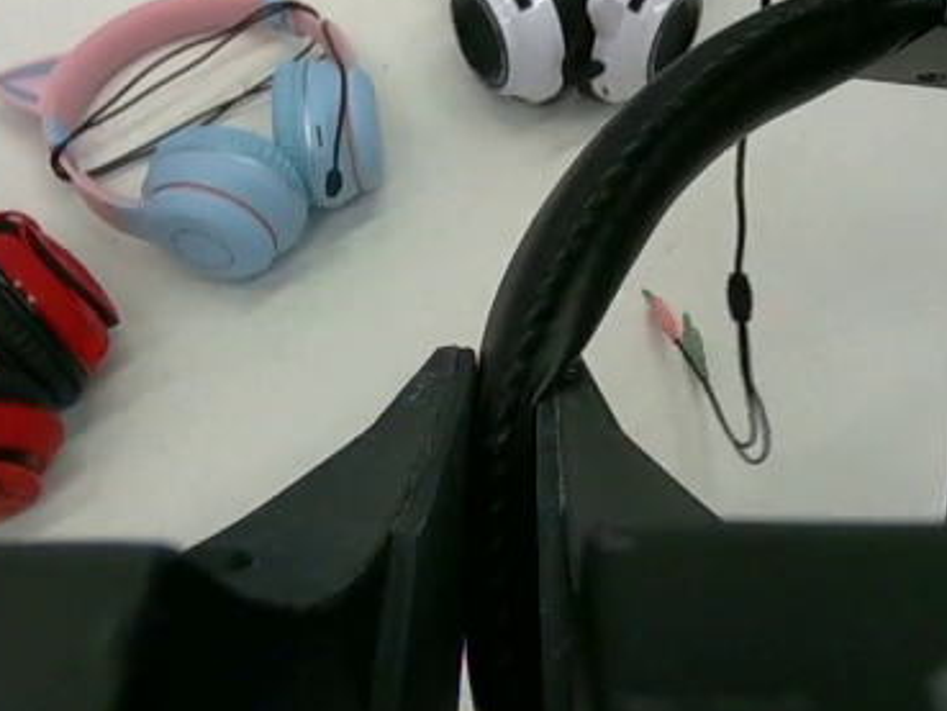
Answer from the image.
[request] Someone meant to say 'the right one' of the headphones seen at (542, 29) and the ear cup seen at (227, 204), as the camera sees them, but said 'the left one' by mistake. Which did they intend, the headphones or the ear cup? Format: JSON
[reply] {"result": "the headphones"}
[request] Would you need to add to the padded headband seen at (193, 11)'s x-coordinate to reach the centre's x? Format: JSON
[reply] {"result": "yes"}
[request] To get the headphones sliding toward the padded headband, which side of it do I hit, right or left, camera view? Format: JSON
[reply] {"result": "right"}
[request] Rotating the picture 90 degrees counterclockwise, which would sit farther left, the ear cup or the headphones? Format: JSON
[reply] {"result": "the headphones"}
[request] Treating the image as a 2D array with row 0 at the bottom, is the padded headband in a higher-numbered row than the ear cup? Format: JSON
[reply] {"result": "yes"}
